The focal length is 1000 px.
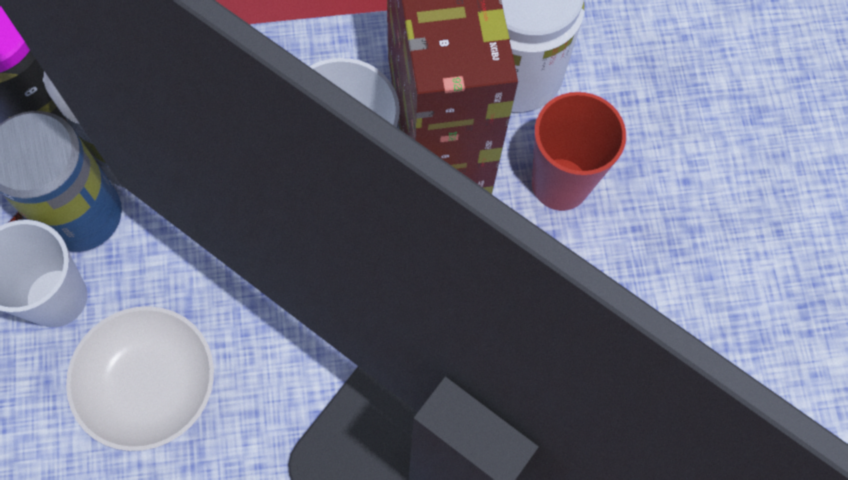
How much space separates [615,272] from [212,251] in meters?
0.326

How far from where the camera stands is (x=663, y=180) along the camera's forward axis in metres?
0.824

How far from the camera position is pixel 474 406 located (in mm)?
476

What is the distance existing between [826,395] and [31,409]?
60.4 centimetres

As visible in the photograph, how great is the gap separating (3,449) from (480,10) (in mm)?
471

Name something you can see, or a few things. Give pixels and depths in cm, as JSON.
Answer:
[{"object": "bowl", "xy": [140, 378], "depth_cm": 75.4}]

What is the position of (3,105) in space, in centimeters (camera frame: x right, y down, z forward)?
(-30.8, -9.9, 73.1)

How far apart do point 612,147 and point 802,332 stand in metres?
0.213

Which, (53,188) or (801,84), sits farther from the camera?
(801,84)

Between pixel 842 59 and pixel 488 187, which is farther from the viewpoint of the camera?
pixel 842 59

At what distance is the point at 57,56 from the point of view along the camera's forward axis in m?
0.478

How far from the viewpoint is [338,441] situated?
736 millimetres

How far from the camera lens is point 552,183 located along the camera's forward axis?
0.756m

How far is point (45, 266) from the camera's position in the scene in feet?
2.531

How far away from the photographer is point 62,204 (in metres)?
0.704

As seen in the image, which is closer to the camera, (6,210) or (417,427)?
(417,427)

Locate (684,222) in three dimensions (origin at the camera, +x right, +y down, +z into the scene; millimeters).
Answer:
(212, -14, 812)

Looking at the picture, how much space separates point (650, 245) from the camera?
0.804 m
